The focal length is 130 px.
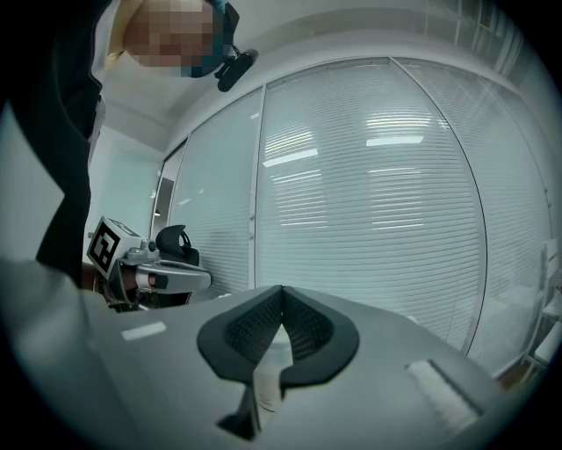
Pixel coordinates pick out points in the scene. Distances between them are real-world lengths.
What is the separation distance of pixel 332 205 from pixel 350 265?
24.9cm

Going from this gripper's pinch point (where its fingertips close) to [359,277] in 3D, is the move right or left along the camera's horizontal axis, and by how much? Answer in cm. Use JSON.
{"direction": "right", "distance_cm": 28.8}

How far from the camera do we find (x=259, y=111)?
780 mm

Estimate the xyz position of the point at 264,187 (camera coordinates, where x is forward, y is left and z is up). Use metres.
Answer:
(0.665, 0.101, 0.179)

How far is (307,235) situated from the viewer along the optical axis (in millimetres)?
547

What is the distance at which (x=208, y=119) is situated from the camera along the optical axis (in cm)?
111.1

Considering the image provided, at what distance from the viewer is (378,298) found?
0.394 meters

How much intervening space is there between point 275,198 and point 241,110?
2.977 ft

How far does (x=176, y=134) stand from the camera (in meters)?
1.505

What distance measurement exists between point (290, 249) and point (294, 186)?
0.931ft

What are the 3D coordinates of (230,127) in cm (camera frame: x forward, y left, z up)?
(89.3, 43.2, 75.9)

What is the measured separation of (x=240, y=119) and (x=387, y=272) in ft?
4.325

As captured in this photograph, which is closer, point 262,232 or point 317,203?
point 317,203

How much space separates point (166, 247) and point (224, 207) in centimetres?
42.4

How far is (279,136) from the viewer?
2.243ft

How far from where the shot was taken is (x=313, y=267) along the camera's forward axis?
1.694 feet

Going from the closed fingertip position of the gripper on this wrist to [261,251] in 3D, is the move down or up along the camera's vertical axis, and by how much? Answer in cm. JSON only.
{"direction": "down", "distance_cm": 8.7}

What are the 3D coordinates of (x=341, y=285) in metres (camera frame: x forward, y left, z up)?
(0.463, -0.219, -0.242)

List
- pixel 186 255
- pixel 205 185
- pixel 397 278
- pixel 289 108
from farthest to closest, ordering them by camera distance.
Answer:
pixel 205 185 → pixel 289 108 → pixel 186 255 → pixel 397 278

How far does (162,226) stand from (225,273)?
70.64 inches

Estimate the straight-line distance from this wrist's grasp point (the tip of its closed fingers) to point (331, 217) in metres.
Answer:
0.461

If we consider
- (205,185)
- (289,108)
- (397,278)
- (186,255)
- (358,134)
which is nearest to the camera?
(397,278)

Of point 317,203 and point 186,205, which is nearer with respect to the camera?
point 317,203

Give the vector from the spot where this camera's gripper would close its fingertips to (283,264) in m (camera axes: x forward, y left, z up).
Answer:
(0.463, -0.002, -0.130)

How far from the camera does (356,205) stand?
483 mm

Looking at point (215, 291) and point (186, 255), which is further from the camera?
point (215, 291)

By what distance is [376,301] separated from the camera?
15.59 inches
